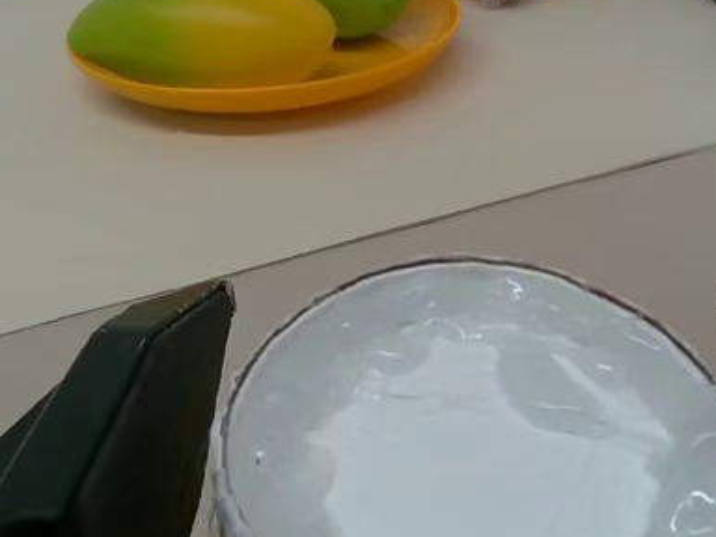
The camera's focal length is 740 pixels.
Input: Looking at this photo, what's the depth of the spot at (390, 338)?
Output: 88 mm.
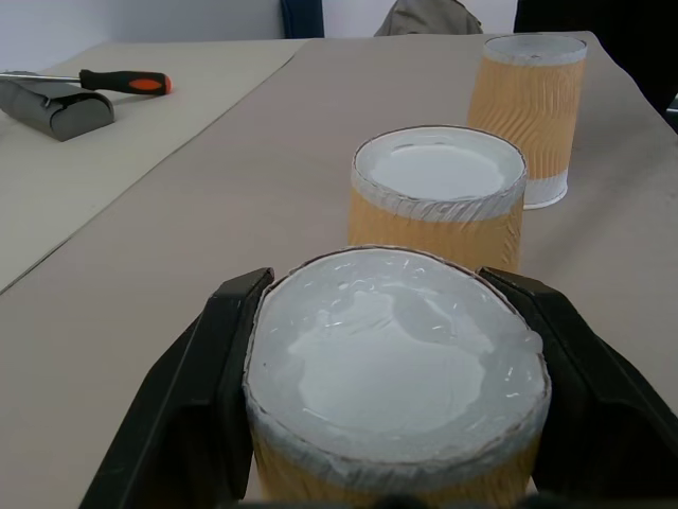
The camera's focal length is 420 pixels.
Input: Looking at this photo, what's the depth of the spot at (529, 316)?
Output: 75 mm.
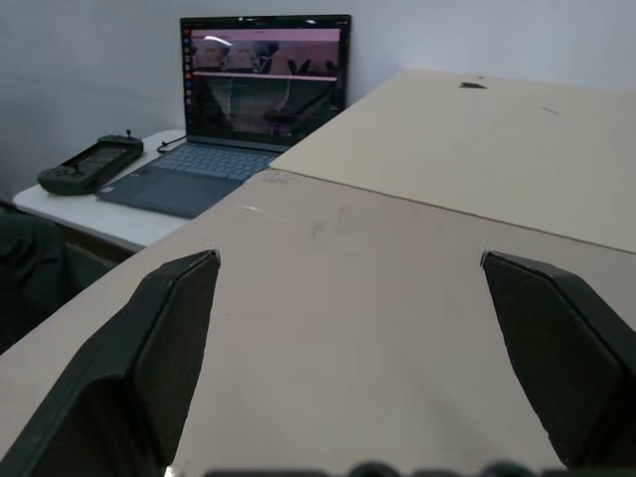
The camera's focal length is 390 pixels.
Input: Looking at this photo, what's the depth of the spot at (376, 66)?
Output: 652 mm.
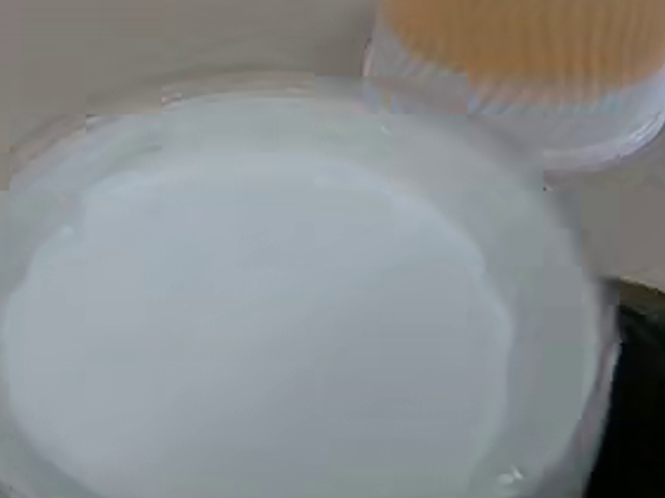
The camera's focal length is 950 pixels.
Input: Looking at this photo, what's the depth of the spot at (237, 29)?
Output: 243 mm.
